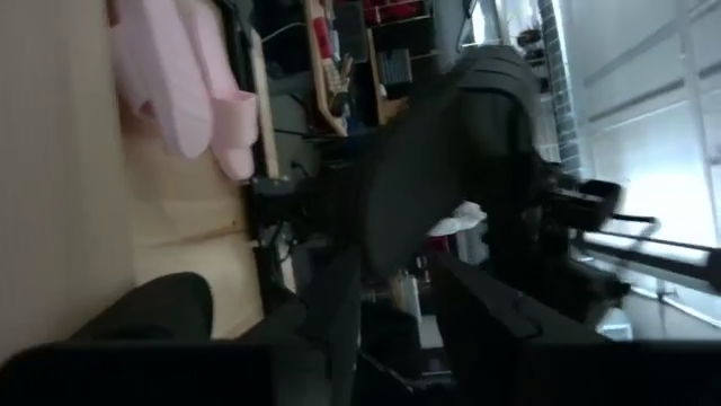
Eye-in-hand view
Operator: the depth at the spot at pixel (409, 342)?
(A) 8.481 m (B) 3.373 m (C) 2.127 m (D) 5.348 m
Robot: (C) 2.127 m
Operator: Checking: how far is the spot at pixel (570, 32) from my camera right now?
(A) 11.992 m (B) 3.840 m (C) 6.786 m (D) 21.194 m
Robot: (B) 3.840 m
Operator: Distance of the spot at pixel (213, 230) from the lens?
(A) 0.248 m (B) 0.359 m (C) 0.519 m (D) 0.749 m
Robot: (C) 0.519 m
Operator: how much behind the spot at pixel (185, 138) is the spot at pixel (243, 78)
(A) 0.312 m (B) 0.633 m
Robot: (A) 0.312 m
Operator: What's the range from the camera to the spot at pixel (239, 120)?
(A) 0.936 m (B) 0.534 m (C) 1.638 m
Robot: (B) 0.534 m
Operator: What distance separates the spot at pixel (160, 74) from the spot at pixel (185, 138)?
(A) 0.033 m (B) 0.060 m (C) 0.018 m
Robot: (B) 0.060 m
